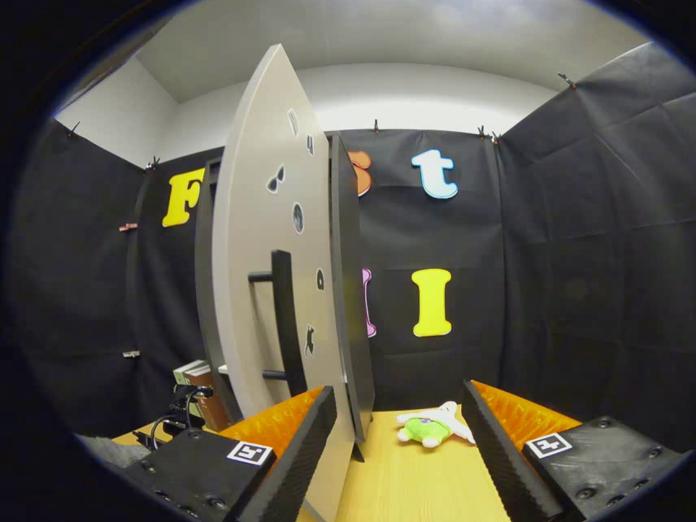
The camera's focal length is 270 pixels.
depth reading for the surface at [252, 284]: 19 centimetres
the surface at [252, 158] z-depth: 19 centimetres
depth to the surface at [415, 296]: 91 centimetres
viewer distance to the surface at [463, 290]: 90 centimetres
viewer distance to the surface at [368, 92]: 106 centimetres
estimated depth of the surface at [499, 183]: 92 centimetres
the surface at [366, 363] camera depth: 62 centimetres
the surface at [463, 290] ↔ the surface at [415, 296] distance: 19 centimetres
